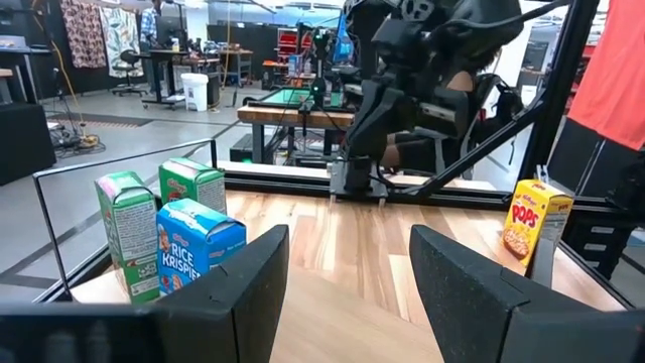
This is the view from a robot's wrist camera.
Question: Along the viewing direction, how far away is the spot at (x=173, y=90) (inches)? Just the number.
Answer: 209.5

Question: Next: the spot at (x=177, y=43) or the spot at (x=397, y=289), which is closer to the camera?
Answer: spot at (x=397, y=289)

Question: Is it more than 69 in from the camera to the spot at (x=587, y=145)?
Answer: yep

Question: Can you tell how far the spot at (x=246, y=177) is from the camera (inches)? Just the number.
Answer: 30.9

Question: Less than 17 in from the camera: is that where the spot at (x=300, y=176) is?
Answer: nope

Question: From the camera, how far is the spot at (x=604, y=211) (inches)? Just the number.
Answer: 27.5

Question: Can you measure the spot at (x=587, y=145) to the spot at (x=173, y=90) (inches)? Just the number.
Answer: 218.9

